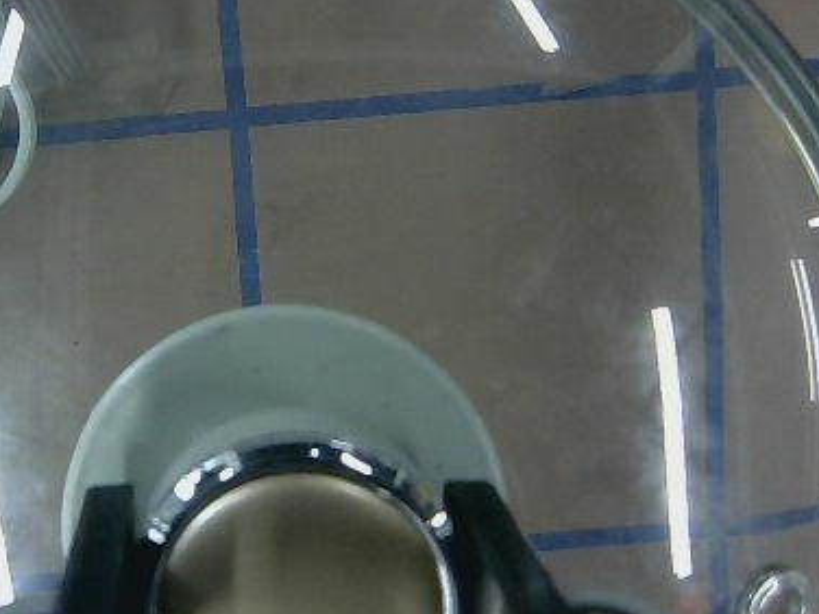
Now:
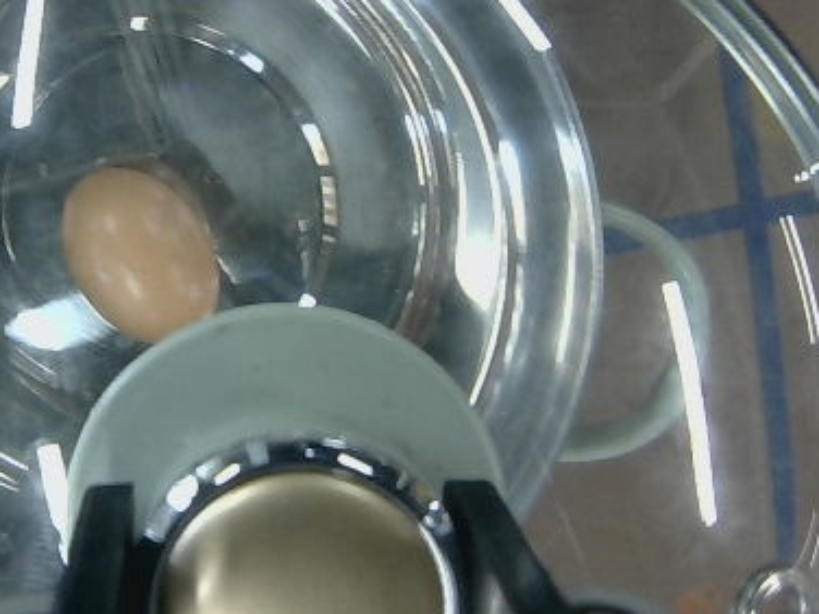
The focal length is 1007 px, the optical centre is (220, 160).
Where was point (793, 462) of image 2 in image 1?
hidden
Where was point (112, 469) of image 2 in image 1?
moved
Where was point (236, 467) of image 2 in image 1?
moved
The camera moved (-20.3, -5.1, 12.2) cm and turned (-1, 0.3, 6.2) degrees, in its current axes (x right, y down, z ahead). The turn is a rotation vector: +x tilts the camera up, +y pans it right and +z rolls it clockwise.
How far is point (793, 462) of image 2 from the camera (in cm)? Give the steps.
In image 1: hidden, so can't triangulate
Depth by eye ≈ 40.3 cm
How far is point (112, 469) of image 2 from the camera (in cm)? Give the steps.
In image 1: it moved, so can't triangulate
Depth by eye ≈ 15.4 cm
